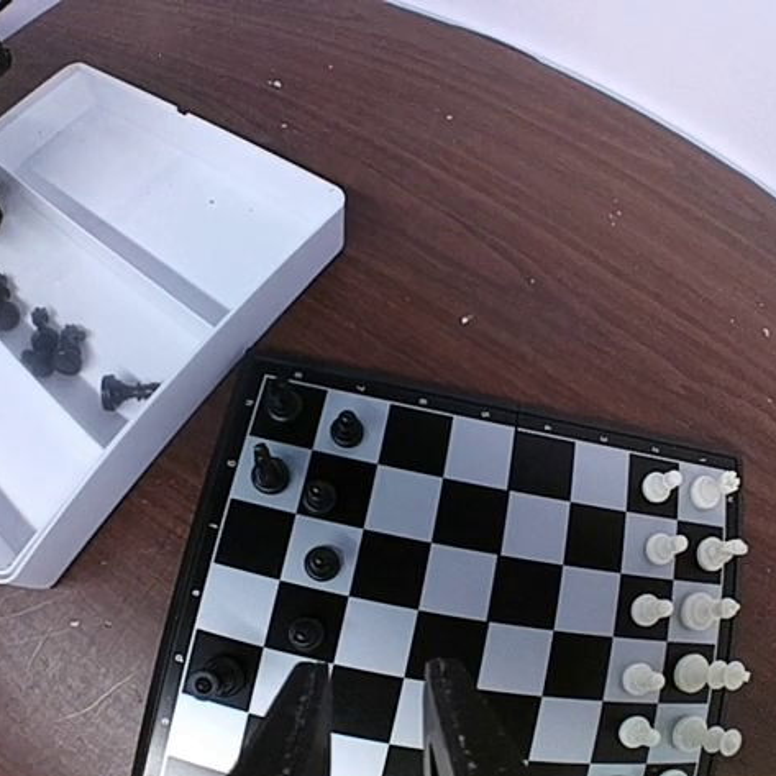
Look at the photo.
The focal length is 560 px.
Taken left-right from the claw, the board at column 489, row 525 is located two inches right.
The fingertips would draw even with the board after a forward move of six inches.
